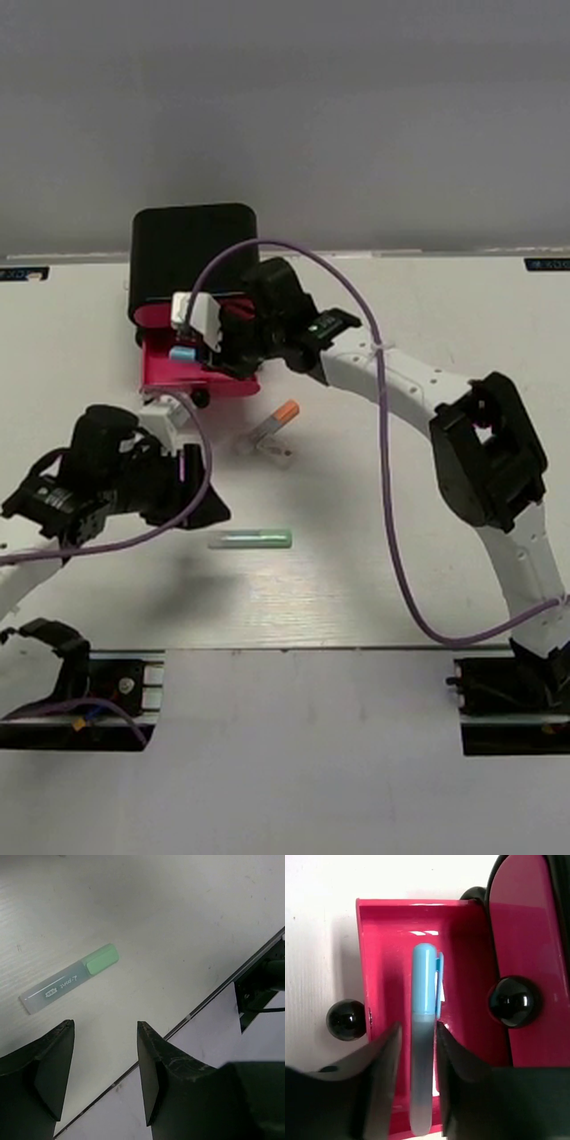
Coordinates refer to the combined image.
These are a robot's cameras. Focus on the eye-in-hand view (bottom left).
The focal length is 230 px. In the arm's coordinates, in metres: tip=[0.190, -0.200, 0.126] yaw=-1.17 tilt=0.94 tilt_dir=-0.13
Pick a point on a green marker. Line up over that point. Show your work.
Green marker: pixel (70, 979)
Spot straight below the gripper: (47, 1006)
Error right in the picture: about 0.022 m
Error up in the picture: about 0.027 m
Picture right, in the arm's axes = (cos(yaw), sin(yaw)) = (cos(-1.17), sin(-1.17)) = (0.390, -0.921)
Picture up, in the arm's axes = (-sin(yaw), cos(yaw)) = (0.921, 0.390)
Move = error right * picture right + error up * picture up = 0.022 * (0.390, -0.921) + 0.027 * (0.921, 0.390) = (0.033, -0.010) m
Target = tip + move = (0.190, -0.200) + (0.033, -0.010) = (0.223, -0.210) m
Distance to move = sqrt(0.033^2 + (-0.010)^2) = 0.034 m
Already lined up (within 0.02 m)? 0.034 >= 0.02, so no
